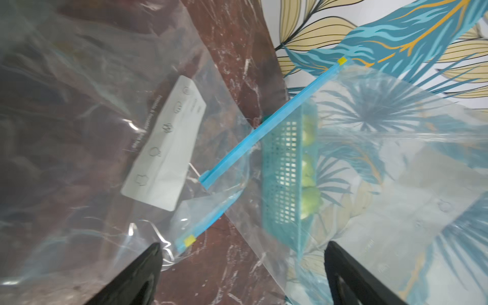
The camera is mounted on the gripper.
<question>Give the along-axis distance from the fingertip plane to the zipper bag at pixel x=78, y=110. [meters]</question>
<answer>about 0.068 m</answer>
<question>sideways + vertical offset from gripper axis to the zipper bag at pixel x=78, y=110
[meters]</question>
<answer>left by 0.126 m / up by 0.055 m</answer>
